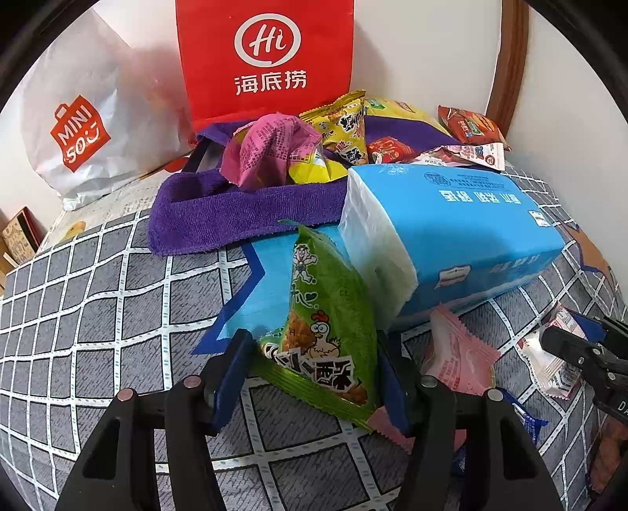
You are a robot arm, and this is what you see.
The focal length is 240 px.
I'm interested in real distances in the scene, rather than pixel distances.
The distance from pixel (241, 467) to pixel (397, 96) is 58 cm.
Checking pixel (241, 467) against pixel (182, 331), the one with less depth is pixel (241, 467).
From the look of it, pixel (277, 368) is 10 cm from the camera.
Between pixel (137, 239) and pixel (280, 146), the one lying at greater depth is pixel (137, 239).
